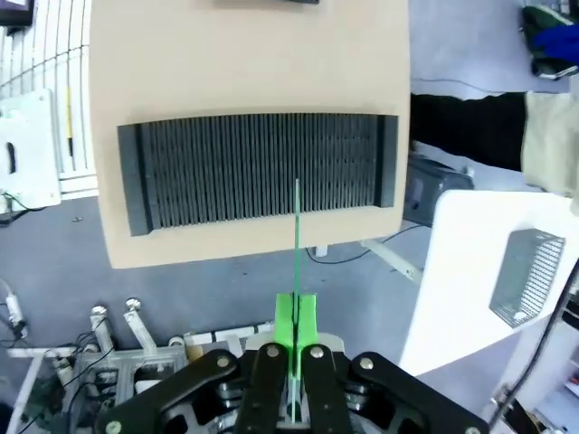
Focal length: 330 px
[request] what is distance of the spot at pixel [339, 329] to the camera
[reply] Somewhere near 195.3 cm.
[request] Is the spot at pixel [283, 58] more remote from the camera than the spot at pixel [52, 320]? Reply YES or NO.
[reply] NO
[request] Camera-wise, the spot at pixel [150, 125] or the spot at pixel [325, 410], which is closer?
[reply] Closer: the spot at pixel [325, 410]
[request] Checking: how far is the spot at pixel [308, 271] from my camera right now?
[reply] 174.6 cm, roughly.
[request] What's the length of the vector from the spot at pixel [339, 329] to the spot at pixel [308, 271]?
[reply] Just about 50.4 cm.
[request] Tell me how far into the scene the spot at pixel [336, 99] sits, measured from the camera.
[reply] 55.9 cm from the camera.
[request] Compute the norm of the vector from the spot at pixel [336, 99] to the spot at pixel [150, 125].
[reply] The distance is about 32.8 cm.
